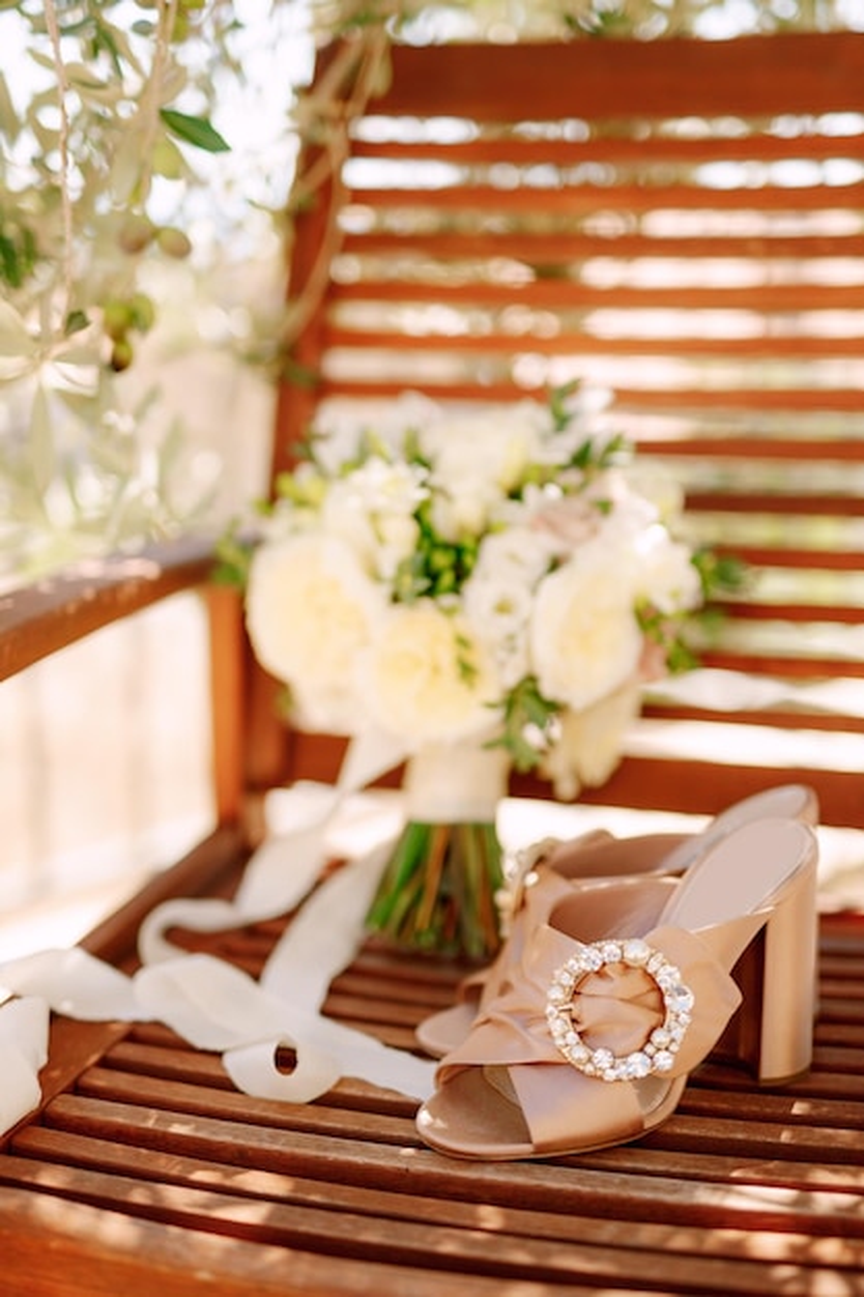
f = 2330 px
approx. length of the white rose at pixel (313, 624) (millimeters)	89
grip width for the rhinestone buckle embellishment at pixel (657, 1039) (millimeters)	54
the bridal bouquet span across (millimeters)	239
